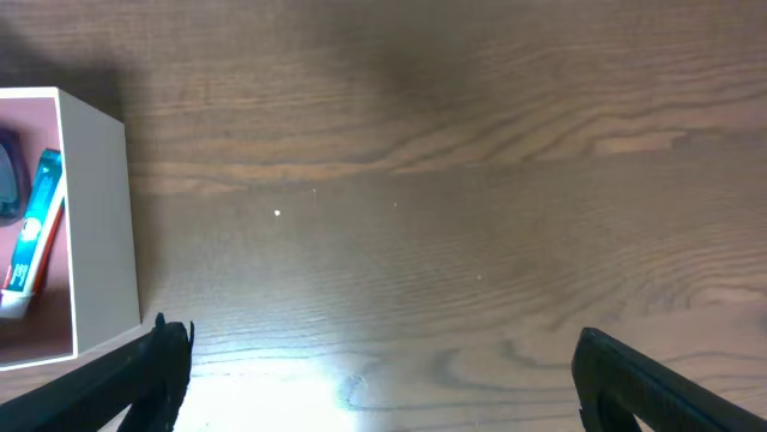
<question>Sideways adjustment for the toothpaste near (46, 199), in inches? Roughly is fine. Just the number. Use signs: + is right.</question>
<answer>-11</answer>
<question>depth of the toothpaste near (46, 199)
Use inches. Roughly is fine. Just the number.</question>
<answer>13</answer>
